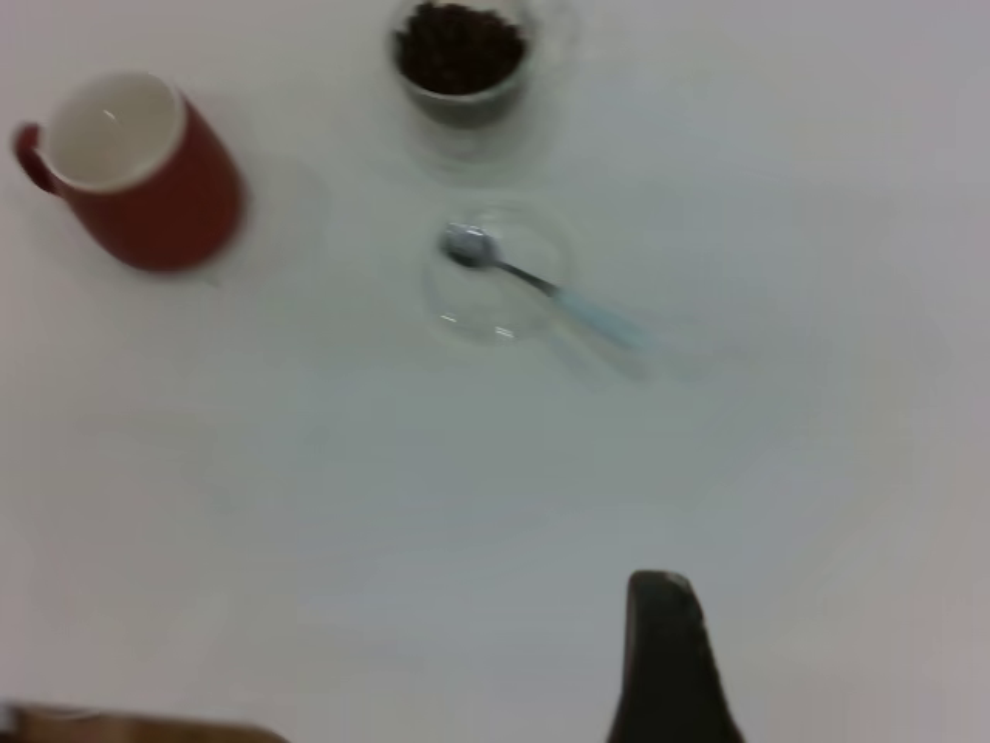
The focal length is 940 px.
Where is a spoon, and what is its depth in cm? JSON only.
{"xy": [469, 246], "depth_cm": 55.2}
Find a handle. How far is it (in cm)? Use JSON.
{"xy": [25, 140], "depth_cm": 55.7}
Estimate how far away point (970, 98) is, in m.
0.569
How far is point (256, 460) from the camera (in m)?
0.520
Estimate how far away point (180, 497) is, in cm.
51.6
